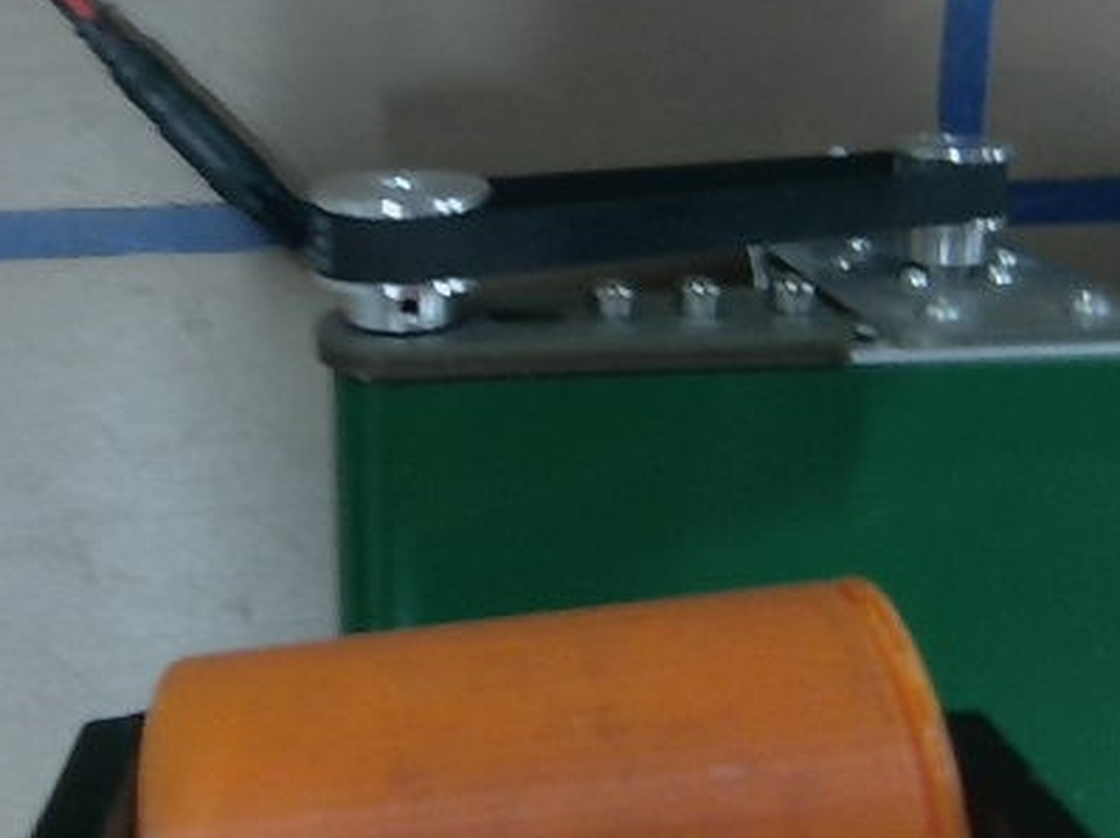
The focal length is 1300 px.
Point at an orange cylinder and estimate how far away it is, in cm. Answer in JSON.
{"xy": [702, 771], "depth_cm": 12.3}
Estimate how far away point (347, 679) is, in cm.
13.5
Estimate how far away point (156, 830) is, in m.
0.13
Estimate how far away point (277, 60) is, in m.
0.26
